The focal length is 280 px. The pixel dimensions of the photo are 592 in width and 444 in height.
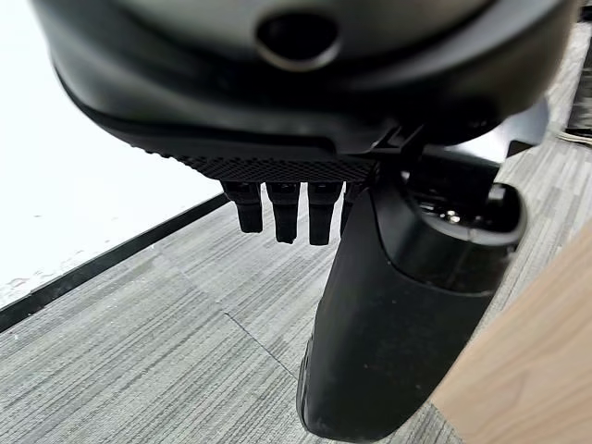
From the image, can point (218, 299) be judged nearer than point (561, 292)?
No

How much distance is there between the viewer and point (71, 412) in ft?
1.599

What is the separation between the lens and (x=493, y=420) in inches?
14.20

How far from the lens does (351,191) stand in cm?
9.5

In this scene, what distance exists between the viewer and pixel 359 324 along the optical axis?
0.206ft

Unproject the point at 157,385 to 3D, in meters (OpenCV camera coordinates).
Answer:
(-0.280, 0.281, 0.520)

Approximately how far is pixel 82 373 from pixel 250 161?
0.678 m

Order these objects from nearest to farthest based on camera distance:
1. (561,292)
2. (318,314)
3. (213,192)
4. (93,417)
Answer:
(318,314) → (561,292) → (93,417) → (213,192)

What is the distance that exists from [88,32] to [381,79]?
1.83 inches

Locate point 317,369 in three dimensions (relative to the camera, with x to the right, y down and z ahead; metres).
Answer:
(0.002, 0.037, 0.077)

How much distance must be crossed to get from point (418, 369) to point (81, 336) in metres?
0.731

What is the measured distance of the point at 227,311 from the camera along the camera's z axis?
623 mm

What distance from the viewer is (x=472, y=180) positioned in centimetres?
5.4

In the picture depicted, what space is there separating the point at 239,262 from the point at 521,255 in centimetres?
76.5

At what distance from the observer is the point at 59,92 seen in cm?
52.7

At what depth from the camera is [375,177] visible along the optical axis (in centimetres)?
6.0

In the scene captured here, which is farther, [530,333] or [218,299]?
[218,299]

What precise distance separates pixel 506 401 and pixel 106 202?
85.4cm

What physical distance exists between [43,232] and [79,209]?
8.3cm

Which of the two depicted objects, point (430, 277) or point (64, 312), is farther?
point (64, 312)

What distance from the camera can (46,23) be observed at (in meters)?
0.043

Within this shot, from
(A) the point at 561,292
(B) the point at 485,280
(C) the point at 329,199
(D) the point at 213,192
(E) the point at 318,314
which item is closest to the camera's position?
(B) the point at 485,280

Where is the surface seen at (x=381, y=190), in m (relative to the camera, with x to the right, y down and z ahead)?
(0.015, -0.009, 0.057)
